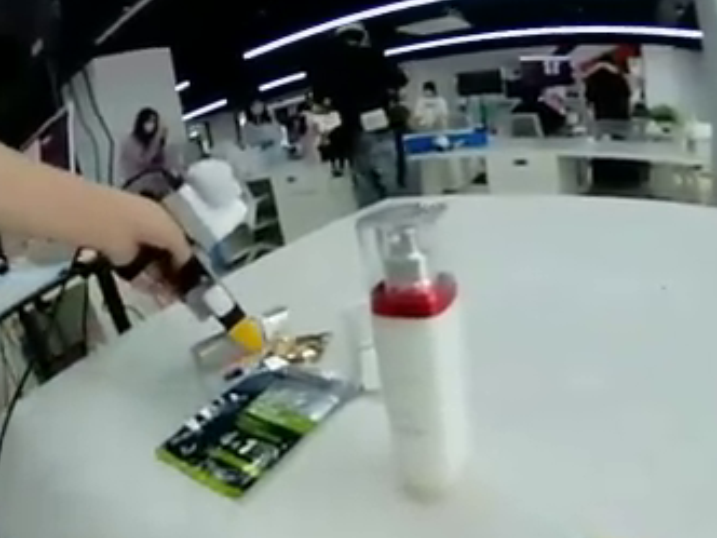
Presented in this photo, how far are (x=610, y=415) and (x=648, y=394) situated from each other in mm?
46

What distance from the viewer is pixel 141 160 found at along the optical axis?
11.723 feet

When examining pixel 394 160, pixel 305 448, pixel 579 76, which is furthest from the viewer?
pixel 579 76

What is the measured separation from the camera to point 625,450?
240 mm

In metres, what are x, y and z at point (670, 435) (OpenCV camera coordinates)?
(0.215, 0.103, 0.240)

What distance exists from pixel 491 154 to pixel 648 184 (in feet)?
4.41

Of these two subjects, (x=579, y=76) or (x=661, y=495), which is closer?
(x=661, y=495)

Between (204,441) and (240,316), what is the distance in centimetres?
12.8

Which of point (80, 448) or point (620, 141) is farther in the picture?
point (620, 141)

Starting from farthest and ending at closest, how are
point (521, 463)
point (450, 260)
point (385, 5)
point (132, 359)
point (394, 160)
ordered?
point (385, 5) > point (394, 160) > point (450, 260) > point (132, 359) > point (521, 463)

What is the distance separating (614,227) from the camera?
724 mm

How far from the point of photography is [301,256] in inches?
32.87

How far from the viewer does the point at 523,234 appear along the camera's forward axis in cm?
74.1

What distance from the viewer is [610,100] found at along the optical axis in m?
3.36

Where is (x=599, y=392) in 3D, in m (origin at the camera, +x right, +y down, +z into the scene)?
(0.186, 0.088, 0.304)

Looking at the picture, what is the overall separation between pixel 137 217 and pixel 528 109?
4458 mm

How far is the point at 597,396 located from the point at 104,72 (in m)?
5.19

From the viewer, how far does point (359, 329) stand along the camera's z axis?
487mm

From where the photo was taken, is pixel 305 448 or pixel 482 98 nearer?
pixel 305 448

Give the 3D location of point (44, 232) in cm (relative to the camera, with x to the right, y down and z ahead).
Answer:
(-26.2, -4.4, 31.5)

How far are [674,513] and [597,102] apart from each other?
13.491ft

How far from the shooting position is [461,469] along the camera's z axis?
0.25 meters

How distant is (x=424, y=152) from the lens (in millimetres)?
2707
